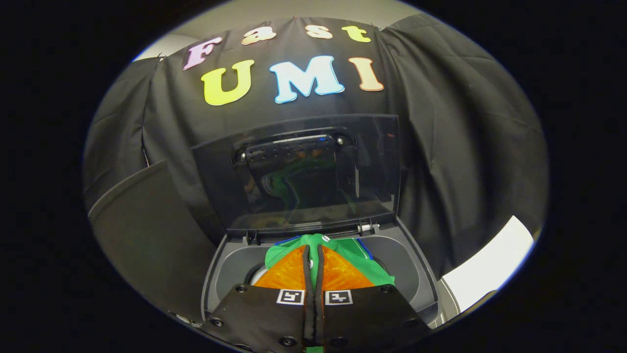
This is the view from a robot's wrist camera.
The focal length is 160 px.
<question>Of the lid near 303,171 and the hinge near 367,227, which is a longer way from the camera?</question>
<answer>The hinge is the more distant one.</answer>
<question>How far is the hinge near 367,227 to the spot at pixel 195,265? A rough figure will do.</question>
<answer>I get 38 centimetres.</answer>
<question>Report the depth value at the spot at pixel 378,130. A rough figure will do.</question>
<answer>About 22 centimetres.</answer>
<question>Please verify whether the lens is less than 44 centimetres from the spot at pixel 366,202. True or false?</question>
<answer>true</answer>
